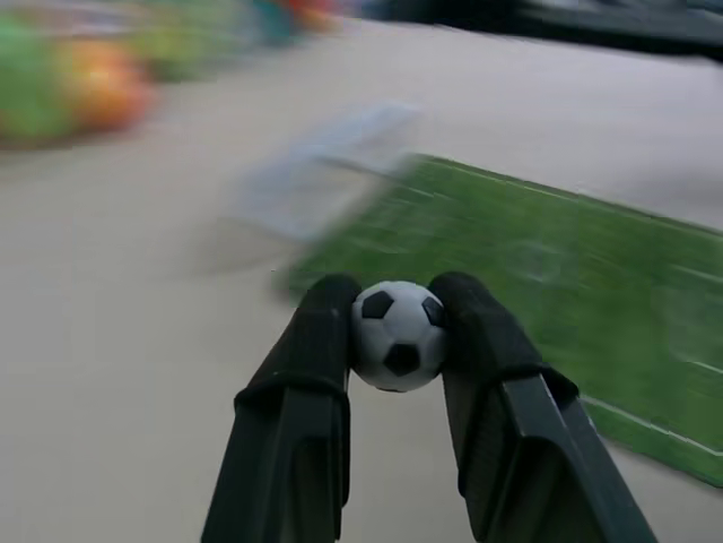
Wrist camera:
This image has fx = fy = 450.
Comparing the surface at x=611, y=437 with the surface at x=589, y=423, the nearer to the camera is the surface at x=589, y=423.
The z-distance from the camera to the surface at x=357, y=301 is 88 mm.
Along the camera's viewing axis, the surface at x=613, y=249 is 273 mm out.
